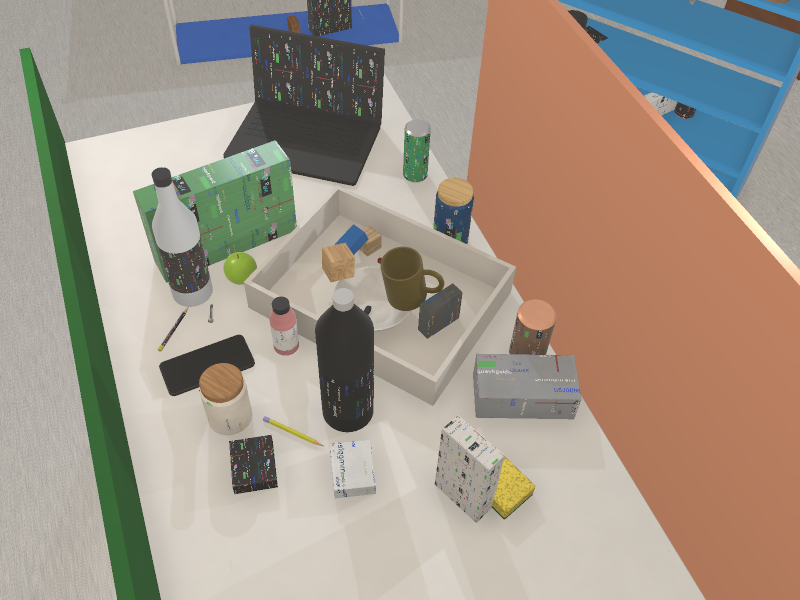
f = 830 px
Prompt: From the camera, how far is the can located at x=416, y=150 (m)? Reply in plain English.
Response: The scene depth at the can located at x=416, y=150 is 1.70 m.

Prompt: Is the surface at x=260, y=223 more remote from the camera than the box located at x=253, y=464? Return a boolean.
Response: true

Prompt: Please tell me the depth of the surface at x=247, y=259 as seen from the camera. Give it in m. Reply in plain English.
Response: Judging by eye, the surface at x=247, y=259 is 1.55 m from the camera.

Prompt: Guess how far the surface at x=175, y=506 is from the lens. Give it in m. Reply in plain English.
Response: Along the camera's viewing axis, the surface at x=175, y=506 is 1.30 m out.

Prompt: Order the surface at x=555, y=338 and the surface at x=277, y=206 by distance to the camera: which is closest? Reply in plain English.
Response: Between the surface at x=555, y=338 and the surface at x=277, y=206, the lens is nearest to the surface at x=277, y=206.

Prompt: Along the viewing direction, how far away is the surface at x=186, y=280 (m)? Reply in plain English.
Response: Judging by eye, the surface at x=186, y=280 is 1.49 m from the camera.

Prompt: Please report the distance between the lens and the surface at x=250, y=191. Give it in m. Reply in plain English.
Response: The surface at x=250, y=191 lies at roughly 1.53 m from the camera.

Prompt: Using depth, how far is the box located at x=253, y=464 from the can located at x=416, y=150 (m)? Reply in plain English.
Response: distance from the box located at x=253, y=464 to the can located at x=416, y=150 is roughly 0.73 m

